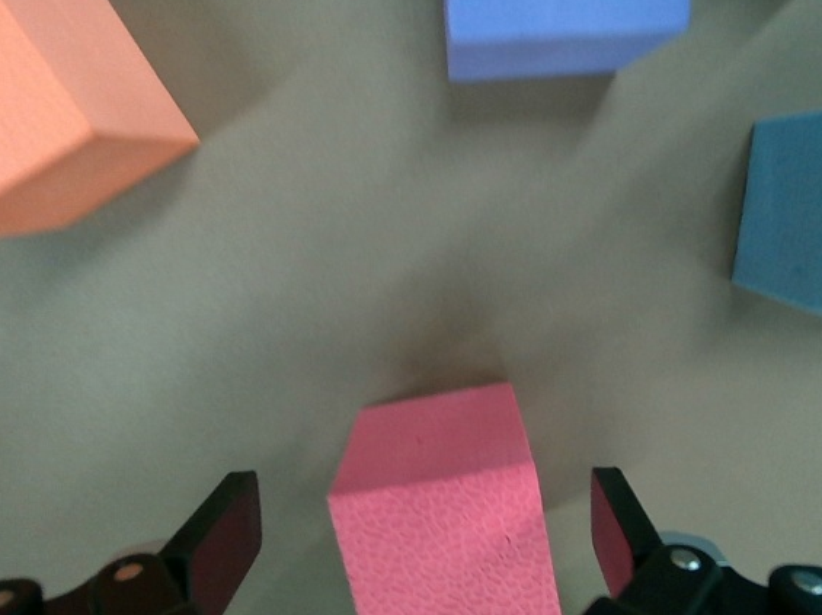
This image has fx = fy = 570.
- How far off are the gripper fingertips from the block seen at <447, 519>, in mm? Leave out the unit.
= 13
